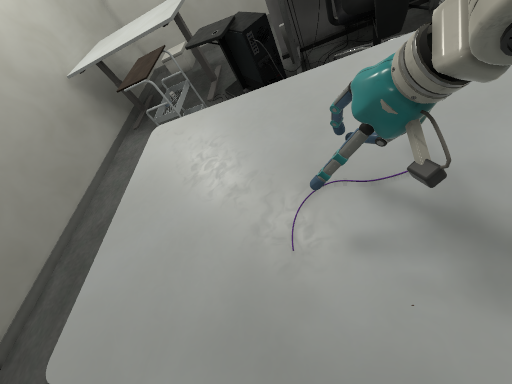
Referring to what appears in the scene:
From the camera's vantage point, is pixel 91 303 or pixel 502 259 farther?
pixel 91 303

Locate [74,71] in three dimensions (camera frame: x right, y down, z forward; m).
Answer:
(-1.695, -1.126, 2.162)

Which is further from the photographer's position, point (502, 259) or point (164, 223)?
point (164, 223)

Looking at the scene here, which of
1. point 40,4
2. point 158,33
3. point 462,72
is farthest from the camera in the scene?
point 158,33

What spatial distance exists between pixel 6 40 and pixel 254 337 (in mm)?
2929

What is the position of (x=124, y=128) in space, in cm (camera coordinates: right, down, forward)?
(-157.4, -76.0, 277.2)

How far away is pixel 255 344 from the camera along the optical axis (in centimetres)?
31.6

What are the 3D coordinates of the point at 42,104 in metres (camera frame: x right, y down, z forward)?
(-1.876, -0.769, 2.034)

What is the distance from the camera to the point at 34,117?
6.435 feet

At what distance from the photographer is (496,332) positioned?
23.4 cm

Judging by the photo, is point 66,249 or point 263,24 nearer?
point 263,24

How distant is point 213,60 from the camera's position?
2.944 meters

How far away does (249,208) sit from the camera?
1.470ft

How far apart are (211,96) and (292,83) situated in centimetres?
193.5

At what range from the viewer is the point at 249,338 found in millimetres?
323

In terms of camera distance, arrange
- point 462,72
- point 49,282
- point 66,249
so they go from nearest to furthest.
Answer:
point 462,72 < point 49,282 < point 66,249

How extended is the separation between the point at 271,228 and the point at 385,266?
0.178m

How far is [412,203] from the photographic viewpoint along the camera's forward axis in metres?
0.333

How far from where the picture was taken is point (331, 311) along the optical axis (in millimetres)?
301

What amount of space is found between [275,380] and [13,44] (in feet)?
9.799

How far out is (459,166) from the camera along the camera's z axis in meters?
0.335

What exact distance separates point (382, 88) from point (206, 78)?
2.892 m

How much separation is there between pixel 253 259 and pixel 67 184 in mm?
2427
